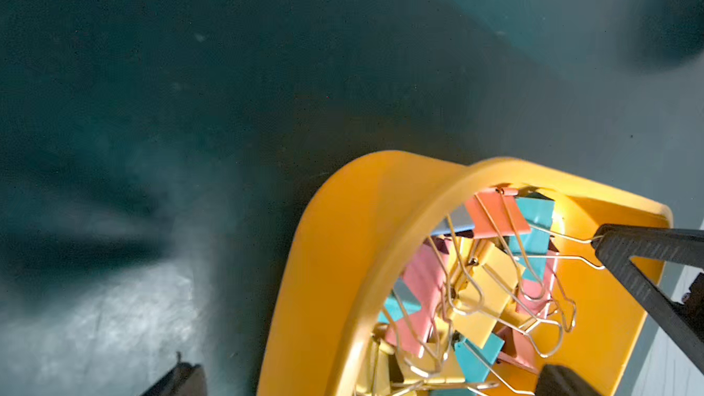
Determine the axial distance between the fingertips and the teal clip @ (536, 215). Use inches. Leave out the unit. 4.1
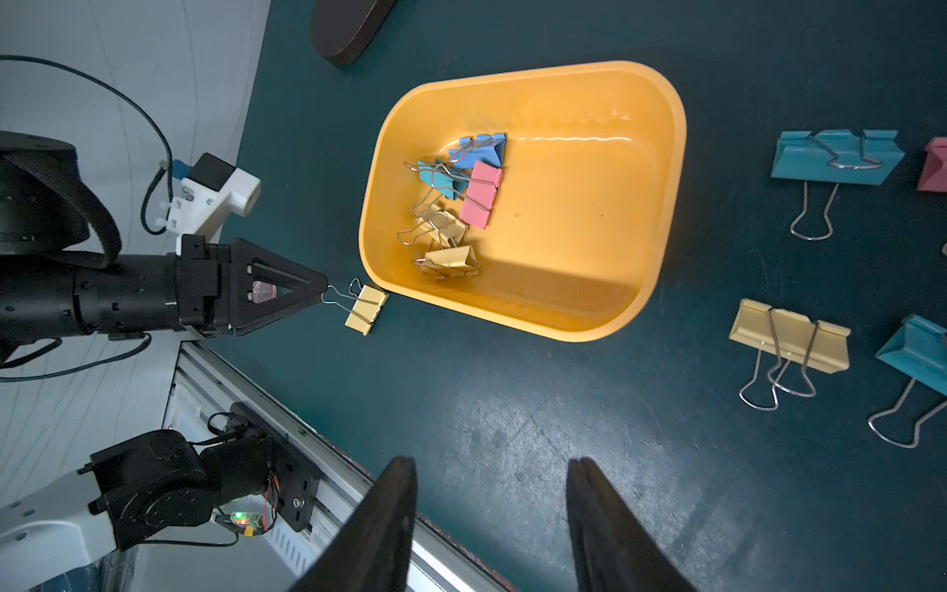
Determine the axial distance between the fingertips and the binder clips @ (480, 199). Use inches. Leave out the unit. 9.5
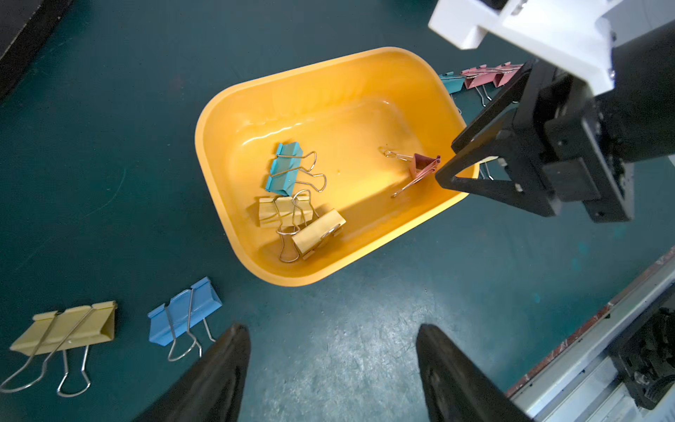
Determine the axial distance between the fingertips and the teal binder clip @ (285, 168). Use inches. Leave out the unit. 6.8
